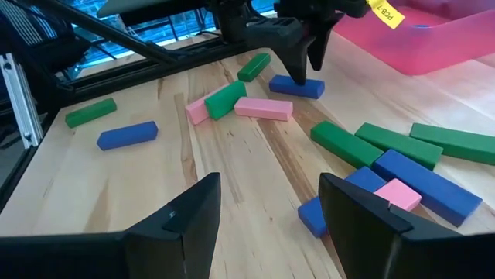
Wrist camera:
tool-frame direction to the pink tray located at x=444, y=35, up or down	Up
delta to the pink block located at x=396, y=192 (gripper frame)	Right by 4.1 inches; down by 2.2 inches; forward by 3.1 inches
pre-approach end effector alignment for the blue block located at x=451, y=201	Right by 5.4 inches; down by 2.1 inches
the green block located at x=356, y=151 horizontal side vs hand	Right
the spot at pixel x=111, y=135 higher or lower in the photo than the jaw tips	Higher
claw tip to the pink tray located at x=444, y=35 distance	12.8 inches
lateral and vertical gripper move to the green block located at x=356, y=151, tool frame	Right by 3.5 inches; down by 1.6 inches
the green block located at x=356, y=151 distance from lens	9.5 inches
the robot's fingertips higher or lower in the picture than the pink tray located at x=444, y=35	Lower
